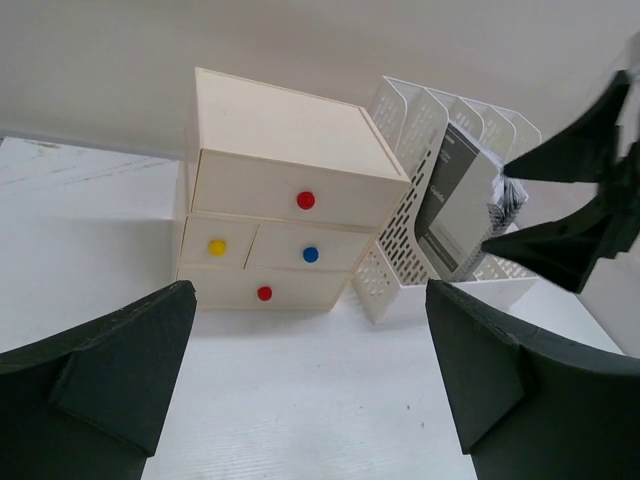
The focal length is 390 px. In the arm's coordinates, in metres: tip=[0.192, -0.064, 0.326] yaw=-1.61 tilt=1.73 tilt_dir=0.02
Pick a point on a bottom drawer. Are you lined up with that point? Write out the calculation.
Bottom drawer: pixel (221, 289)
Going straight down, the gripper lands: below the image
Offset right in the image ≈ -0.027 m
Offset up in the image ≈ 0.230 m
Image right, in the arm's axes = (cos(yaw), sin(yaw)) = (cos(-1.61), sin(-1.61)) = (-0.039, -0.999)
Image up, in the arm's axes = (-sin(yaw), cos(yaw)) = (0.999, -0.039)
Move = offset right × image right + offset up × image up = -0.027 × (-0.039, -0.999) + 0.230 × (0.999, -0.039) = (0.231, 0.018) m
Goal = tip + move = (0.192, -0.064) + (0.231, 0.018) = (0.423, -0.046) m
Distance to move = √(0.231² + 0.018²) = 0.232 m
Lined up (within 0.02 m)? 0.232 ≥ 0.02, so no
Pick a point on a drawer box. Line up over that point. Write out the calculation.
Drawer box: pixel (285, 245)
Going straight down, the gripper lands: below the image
Offset right in the image ≈ 0.029 m
Offset up in the image ≈ 0.243 m
Image right, in the arm's axes = (cos(yaw), sin(yaw)) = (cos(-1.61), sin(-1.61)) = (-0.039, -0.999)
Image up, in the arm's axes = (-sin(yaw), cos(yaw)) = (0.999, -0.039)
Move = offset right × image right + offset up × image up = 0.029 × (-0.039, -0.999) + 0.243 × (0.999, -0.039) = (0.242, -0.038) m
Goal = tip + move = (0.192, -0.064) + (0.242, -0.038) = (0.434, -0.102) m
Distance to move = √(0.242² + (-0.038)²) = 0.245 m
Lined up to begin with (within 0.02 m)? 0.245 ≥ 0.02, so no
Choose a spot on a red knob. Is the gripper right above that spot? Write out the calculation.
Red knob: pixel (305, 199)
Going straight down, the gripper lands: below the image
Offset right in the image ≈ 0.030 m
Offset up in the image ≈ 0.234 m
Image right, in the arm's axes = (cos(yaw), sin(yaw)) = (cos(-1.61), sin(-1.61)) = (-0.039, -0.999)
Image up, in the arm's axes = (-sin(yaw), cos(yaw)) = (0.999, -0.039)
Move = offset right × image right + offset up × image up = 0.030 × (-0.039, -0.999) + 0.234 × (0.999, -0.039) = (0.233, -0.039) m
Goal = tip + move = (0.192, -0.064) + (0.233, -0.039) = (0.425, -0.103) m
Distance to move = √(0.233² + (-0.039)²) = 0.236 m
Lined up (within 0.02 m)? 0.236 ≥ 0.02, so no
